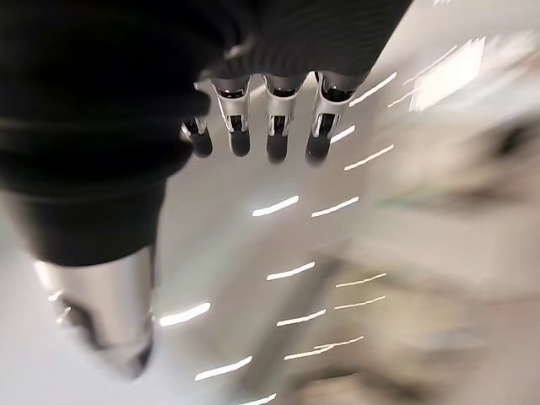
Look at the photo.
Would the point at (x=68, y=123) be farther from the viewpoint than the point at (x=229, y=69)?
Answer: No
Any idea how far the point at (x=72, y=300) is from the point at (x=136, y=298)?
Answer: 0.016 m
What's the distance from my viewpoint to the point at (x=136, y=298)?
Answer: 0.080 m
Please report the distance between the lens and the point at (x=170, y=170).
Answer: 0.066 m
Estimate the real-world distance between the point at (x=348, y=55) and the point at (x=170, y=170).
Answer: 0.068 m
